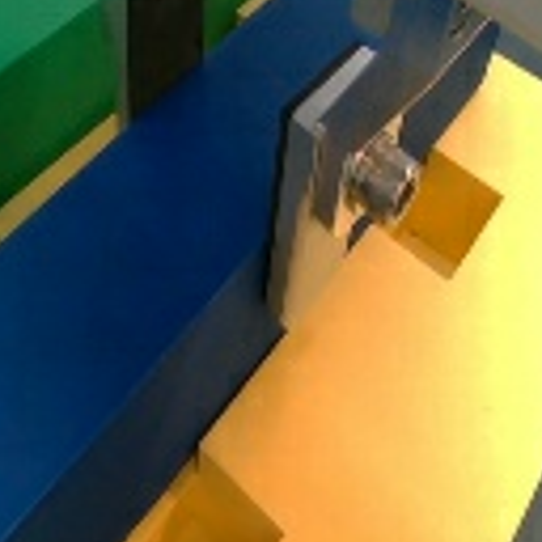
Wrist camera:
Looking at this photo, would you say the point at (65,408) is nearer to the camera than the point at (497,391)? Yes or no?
yes
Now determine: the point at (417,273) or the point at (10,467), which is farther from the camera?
Of the two, the point at (417,273) and the point at (10,467), the farther is the point at (417,273).
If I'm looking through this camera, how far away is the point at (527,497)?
From the viewpoint of this photo, the point at (527,497) is 14 centimeters away.
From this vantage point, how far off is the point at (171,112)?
The camera sees the point at (171,112) at a depth of 14 centimeters.
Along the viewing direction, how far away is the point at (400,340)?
The camera sees the point at (400,340) at a depth of 16 centimeters.
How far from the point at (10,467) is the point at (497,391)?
The point at (497,391) and the point at (10,467) are 11 centimeters apart.
